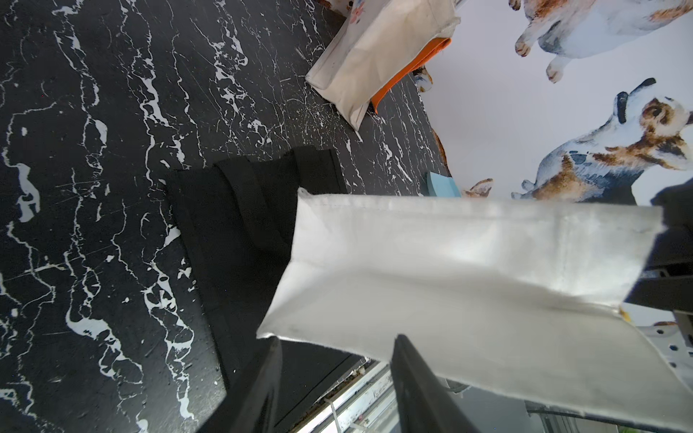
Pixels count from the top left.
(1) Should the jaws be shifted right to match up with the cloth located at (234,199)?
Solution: No
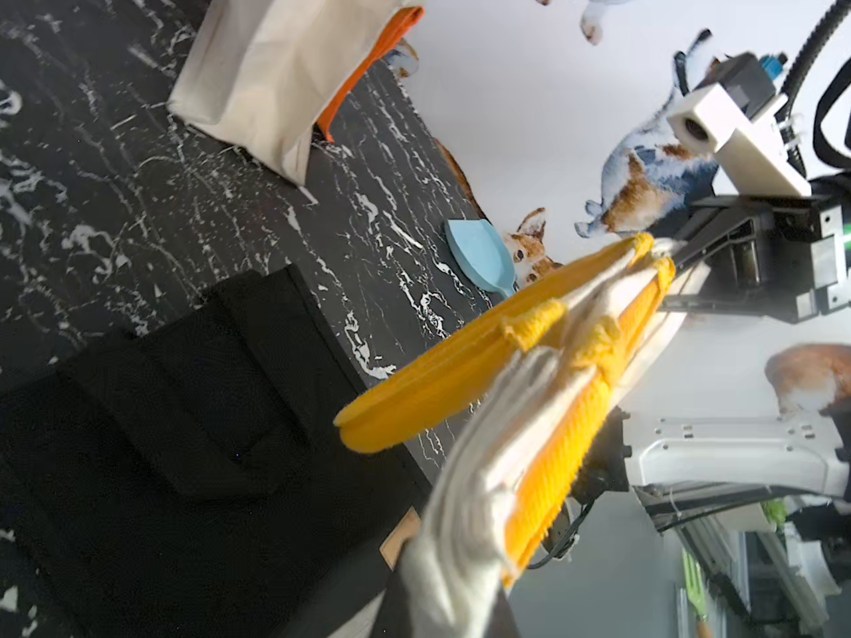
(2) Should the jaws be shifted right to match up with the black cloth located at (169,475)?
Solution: No
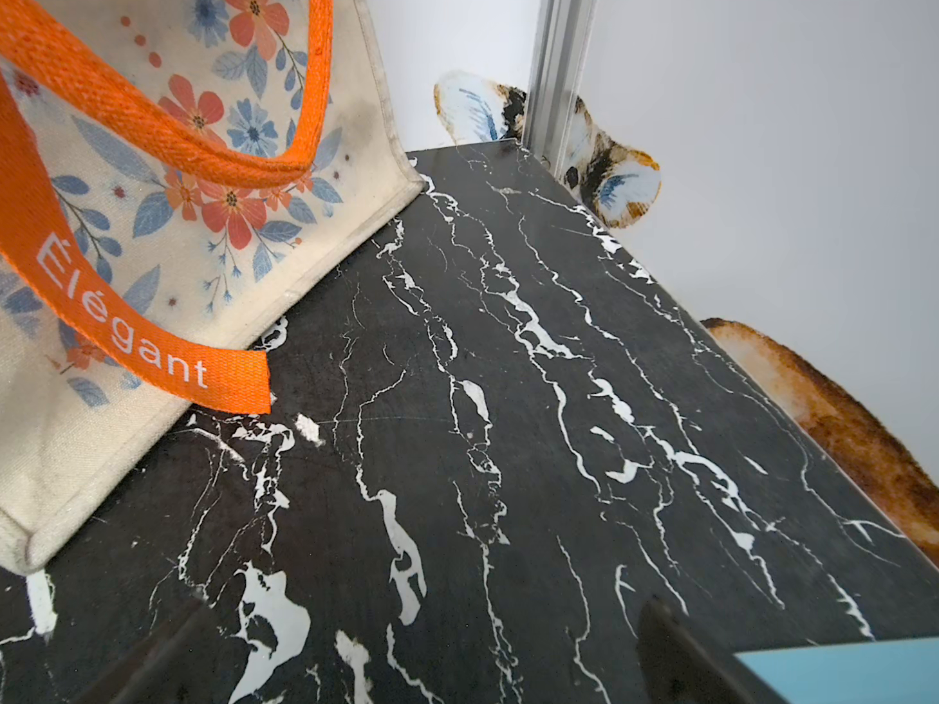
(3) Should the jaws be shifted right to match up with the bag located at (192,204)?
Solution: No
